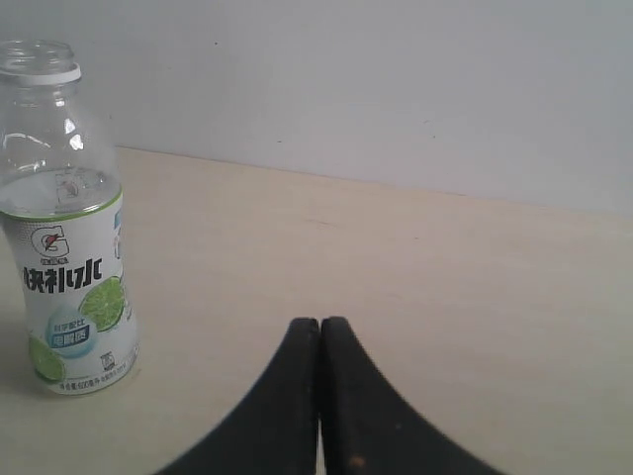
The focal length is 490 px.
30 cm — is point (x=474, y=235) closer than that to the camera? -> No.
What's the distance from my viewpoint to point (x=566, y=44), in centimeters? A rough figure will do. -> 58 cm from the camera.
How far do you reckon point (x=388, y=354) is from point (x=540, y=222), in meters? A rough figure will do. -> Around 0.36 m, point to point.
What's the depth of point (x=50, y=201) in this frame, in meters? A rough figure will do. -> 0.27 m from the camera.
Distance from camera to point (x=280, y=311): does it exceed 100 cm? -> No.
